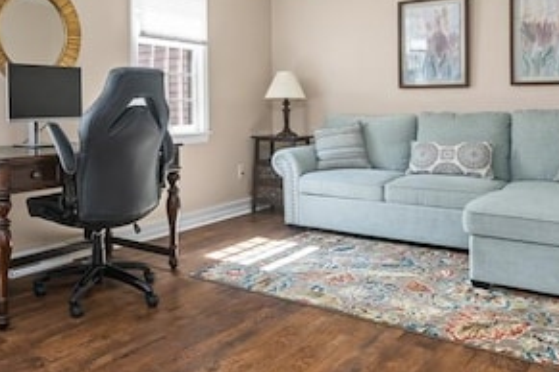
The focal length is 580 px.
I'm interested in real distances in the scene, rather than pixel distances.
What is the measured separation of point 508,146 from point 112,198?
10.5 feet

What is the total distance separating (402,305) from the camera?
3.24 meters

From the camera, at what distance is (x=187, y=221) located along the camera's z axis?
4.83 meters

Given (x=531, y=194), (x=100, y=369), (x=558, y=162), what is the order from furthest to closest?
(x=558, y=162), (x=531, y=194), (x=100, y=369)

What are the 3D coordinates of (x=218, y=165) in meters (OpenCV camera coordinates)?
(-0.58, -0.19, 5.26)

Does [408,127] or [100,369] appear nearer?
[100,369]

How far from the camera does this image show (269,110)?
600cm

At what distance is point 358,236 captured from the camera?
15.5 feet

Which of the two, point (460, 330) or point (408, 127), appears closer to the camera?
point (460, 330)

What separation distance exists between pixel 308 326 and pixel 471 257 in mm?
1181

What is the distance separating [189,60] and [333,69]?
1.51 meters

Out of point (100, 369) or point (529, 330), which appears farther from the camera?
point (529, 330)

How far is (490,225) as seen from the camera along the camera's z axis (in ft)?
11.5

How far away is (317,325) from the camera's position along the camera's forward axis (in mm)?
2920

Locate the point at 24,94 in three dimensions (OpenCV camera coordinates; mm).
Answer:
(-1479, -519, 3092)

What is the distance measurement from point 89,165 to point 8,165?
15.1 inches

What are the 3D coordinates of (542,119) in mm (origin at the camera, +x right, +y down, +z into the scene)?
(1840, -517, 4659)

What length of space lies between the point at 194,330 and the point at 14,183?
42.8 inches

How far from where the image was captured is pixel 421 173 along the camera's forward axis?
15.5 feet

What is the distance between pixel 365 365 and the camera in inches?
99.4

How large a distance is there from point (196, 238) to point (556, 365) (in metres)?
2.49

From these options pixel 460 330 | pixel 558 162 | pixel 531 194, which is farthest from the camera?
pixel 558 162

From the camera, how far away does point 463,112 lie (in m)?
5.24
